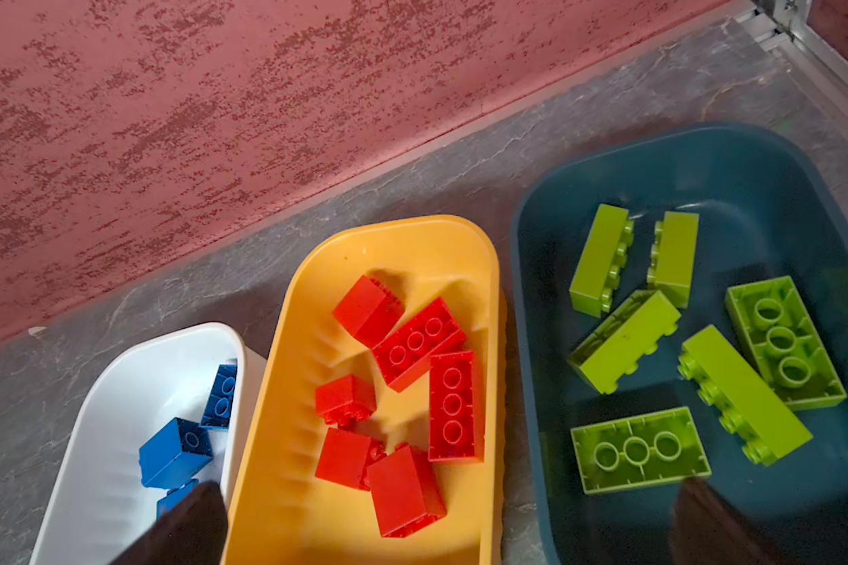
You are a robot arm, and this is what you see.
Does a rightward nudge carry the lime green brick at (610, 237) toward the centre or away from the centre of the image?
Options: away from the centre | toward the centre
away from the centre
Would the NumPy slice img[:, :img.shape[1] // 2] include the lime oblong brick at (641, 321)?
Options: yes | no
no
